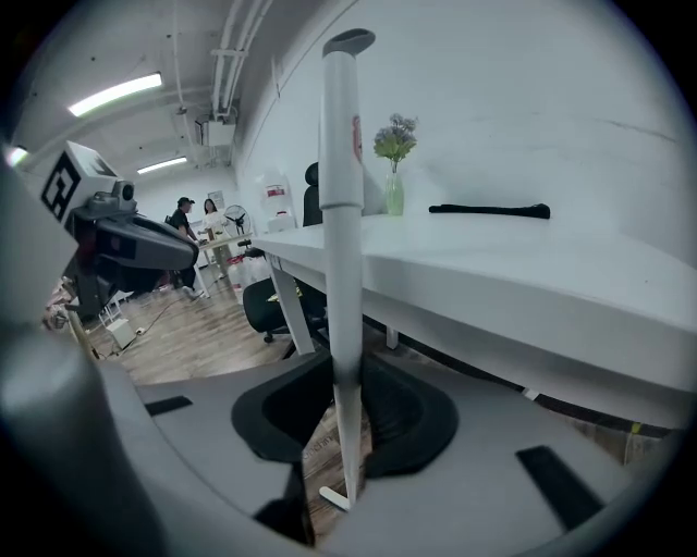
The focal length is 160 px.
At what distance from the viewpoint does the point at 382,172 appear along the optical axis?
2.262 ft

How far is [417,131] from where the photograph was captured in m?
0.494

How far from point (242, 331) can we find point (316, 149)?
5.161 ft

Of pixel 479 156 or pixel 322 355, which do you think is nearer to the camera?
pixel 322 355

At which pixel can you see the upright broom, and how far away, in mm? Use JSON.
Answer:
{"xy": [340, 207], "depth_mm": 77}

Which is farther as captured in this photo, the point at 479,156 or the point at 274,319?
the point at 274,319

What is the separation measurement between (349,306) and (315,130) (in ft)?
4.371

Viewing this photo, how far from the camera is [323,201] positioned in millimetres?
78

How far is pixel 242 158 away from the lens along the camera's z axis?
107.61 inches

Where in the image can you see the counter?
(533, 276)

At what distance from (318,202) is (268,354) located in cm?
105.2

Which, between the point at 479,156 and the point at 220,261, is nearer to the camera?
the point at 479,156

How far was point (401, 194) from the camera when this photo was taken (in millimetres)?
448

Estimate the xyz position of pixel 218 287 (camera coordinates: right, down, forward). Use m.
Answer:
(-2.257, 0.245, 2.407)

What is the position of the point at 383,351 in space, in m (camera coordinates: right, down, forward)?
(0.206, 0.467, 0.916)

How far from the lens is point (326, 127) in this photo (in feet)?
0.231

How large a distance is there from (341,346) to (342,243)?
0.192 feet

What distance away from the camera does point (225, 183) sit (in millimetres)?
4000

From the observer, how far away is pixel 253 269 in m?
1.822
